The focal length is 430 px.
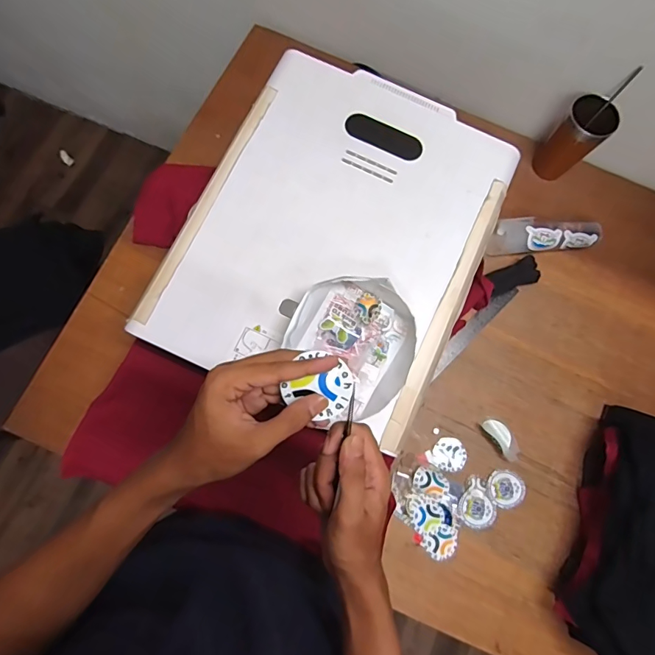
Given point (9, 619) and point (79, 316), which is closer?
point (9, 619)

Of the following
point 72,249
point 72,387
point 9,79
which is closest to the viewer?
point 72,387

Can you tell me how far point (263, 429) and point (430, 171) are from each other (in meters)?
0.481

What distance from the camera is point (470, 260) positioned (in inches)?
24.57

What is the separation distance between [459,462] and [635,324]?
1.355ft

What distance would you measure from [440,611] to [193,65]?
1852 mm

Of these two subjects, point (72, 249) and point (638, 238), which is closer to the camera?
point (638, 238)

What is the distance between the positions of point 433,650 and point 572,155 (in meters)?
1.476

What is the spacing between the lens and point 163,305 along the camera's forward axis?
585 mm

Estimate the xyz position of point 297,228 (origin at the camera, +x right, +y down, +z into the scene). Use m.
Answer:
(-0.043, -0.143, 0.627)

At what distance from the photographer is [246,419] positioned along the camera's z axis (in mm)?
344

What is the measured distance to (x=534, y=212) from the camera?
0.851m

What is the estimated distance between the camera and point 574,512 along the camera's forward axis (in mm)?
715

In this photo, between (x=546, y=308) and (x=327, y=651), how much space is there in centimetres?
65.4

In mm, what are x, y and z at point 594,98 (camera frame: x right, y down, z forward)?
(450, -387, 734)

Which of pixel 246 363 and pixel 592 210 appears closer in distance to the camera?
pixel 246 363

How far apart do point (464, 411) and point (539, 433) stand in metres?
0.133

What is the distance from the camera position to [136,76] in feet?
5.189

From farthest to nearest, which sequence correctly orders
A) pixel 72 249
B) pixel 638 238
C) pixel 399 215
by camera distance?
pixel 72 249, pixel 638 238, pixel 399 215

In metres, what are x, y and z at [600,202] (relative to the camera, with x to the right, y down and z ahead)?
(0.532, -0.245, 0.848)

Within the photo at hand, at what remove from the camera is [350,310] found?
58.1cm

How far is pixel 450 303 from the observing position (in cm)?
60.8

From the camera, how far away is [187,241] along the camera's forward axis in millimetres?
607
